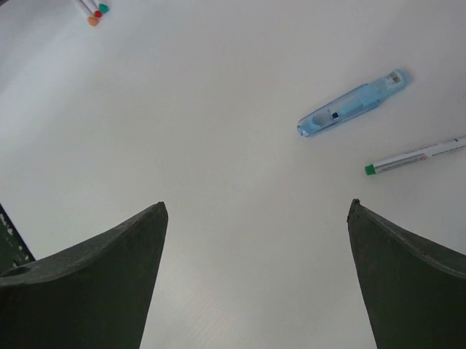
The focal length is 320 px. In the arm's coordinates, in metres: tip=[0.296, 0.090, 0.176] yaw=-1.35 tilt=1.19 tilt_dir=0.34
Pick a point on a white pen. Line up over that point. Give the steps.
White pen: at (459, 143)
Where the gripper would land: (303, 238)
Gap right in the image ≈ 0.143 m
Gap up in the image ≈ 0.080 m
Image right, in the arm's axes = (cos(yaw), sin(yaw)) = (cos(-1.35), sin(-1.35)) = (0.219, -0.976)
Image up, in the arm's axes = (-sin(yaw), cos(yaw)) = (0.976, 0.219)
Move = gap right × image right + gap up × image up = 0.143 × (0.219, -0.976) + 0.080 × (0.976, 0.219) = (0.109, -0.122) m
Goal = tip + move = (0.296, 0.090) + (0.109, -0.122) = (0.405, -0.032) m
Distance to move = √(0.109² + (-0.122)²) = 0.164 m
Lined up already (within 0.02 m)? 0.164 ≥ 0.02, so no
